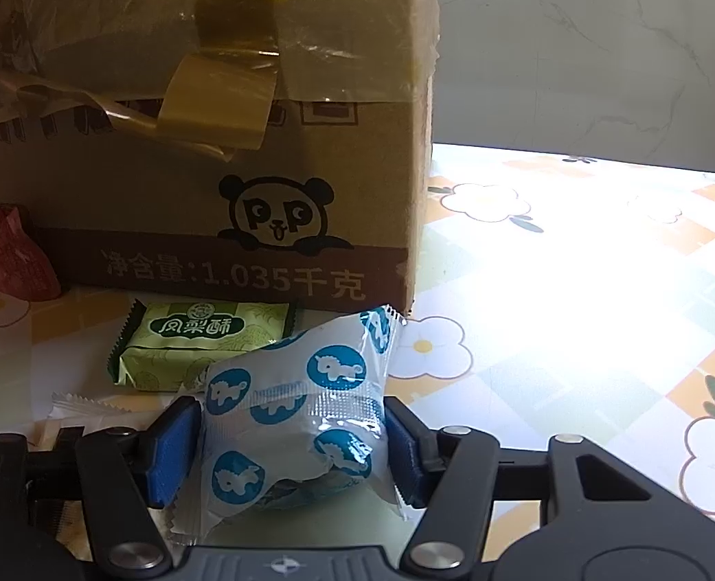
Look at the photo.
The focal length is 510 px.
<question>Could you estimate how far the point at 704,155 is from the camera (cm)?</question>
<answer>129.9 cm.</answer>
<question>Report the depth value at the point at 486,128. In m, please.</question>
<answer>Approximately 1.412 m.</answer>
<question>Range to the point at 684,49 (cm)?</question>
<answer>About 113.4 cm from the camera.</answer>
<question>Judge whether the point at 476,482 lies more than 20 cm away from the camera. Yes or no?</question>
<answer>no</answer>
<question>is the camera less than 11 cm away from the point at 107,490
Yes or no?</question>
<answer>yes</answer>
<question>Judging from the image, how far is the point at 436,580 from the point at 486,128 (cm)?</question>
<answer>About 149.3 cm, straight-line.</answer>
